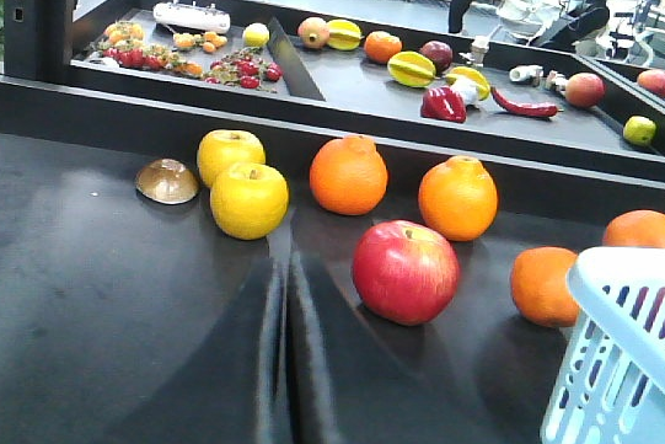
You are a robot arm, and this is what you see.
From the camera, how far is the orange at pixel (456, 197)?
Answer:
70.1 centimeters
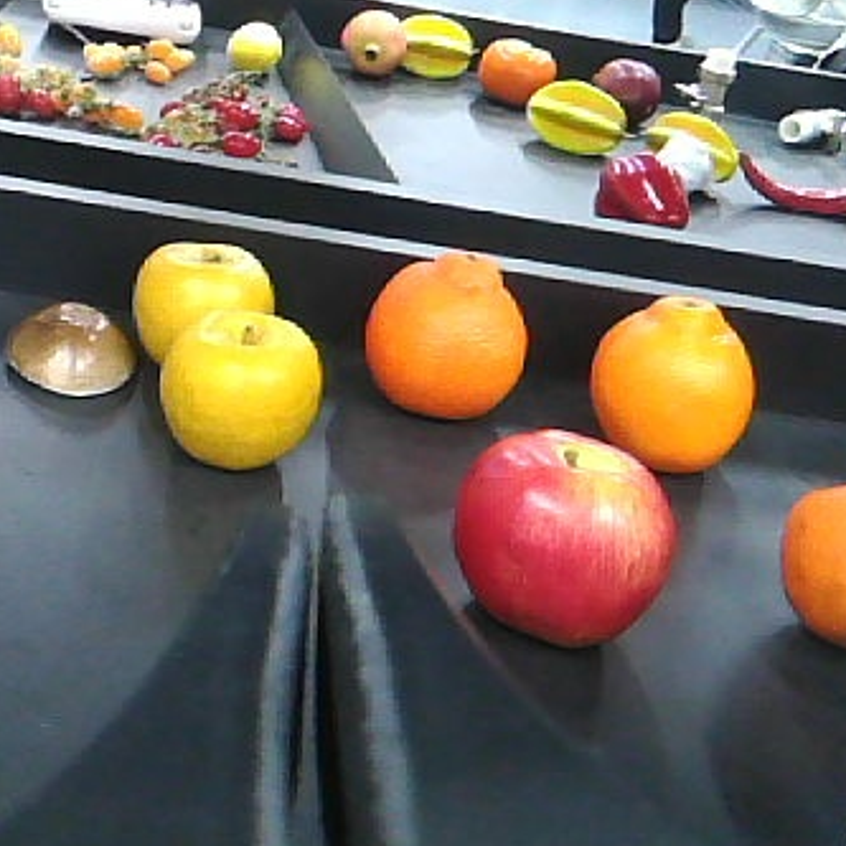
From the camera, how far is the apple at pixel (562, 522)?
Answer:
53.1 centimeters
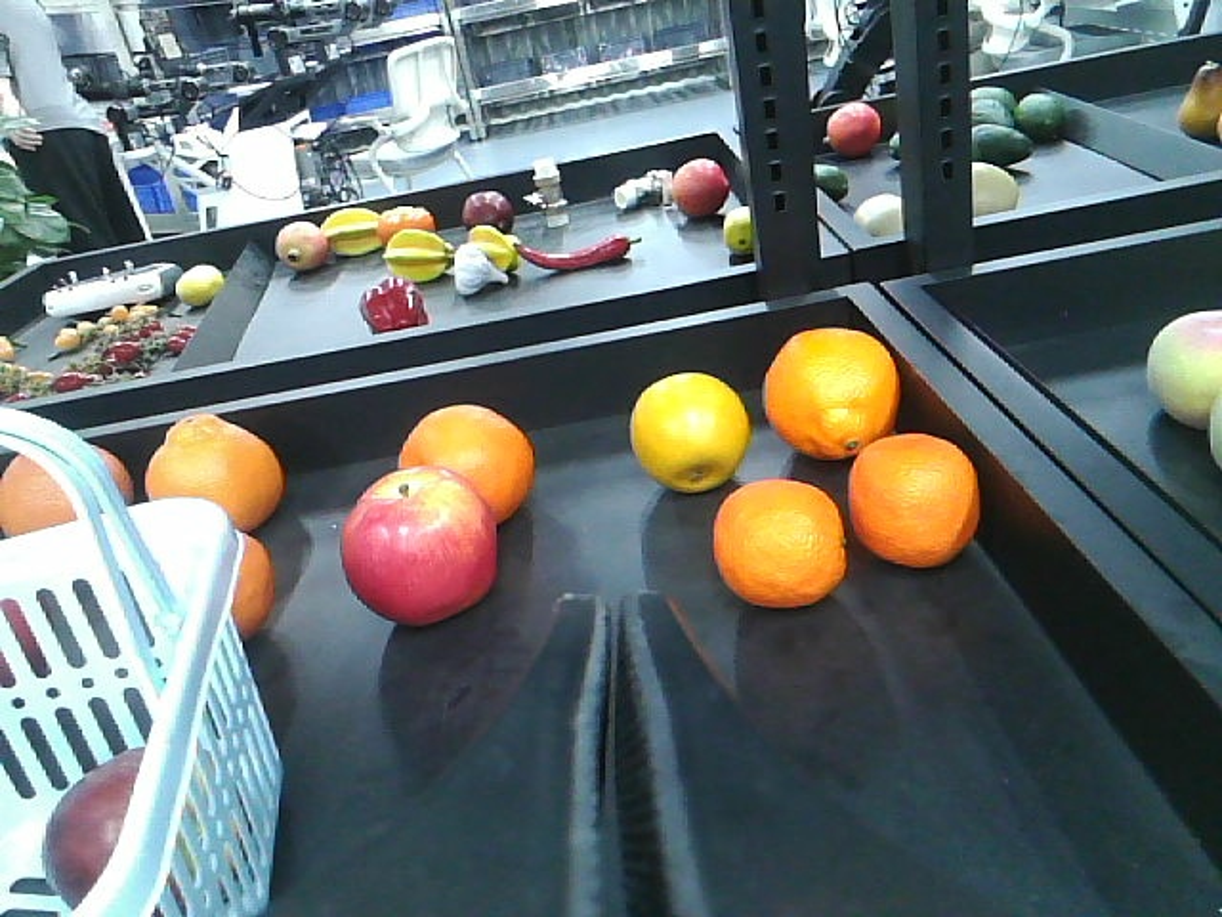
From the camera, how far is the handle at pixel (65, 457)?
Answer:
32.9 centimeters
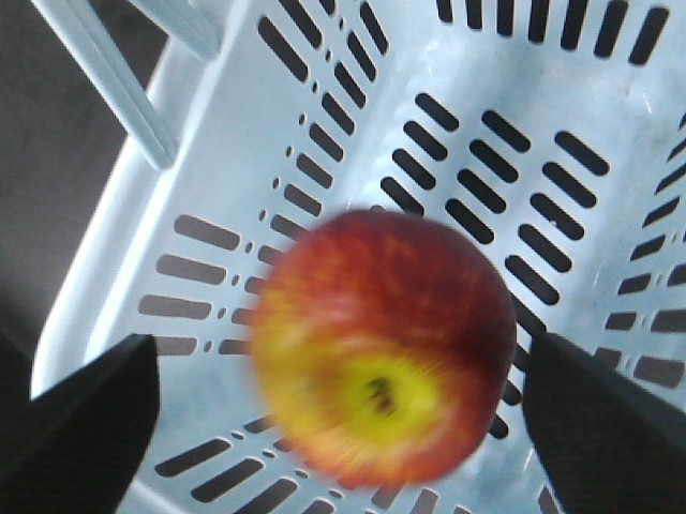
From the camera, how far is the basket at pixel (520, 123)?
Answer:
29.8 centimeters
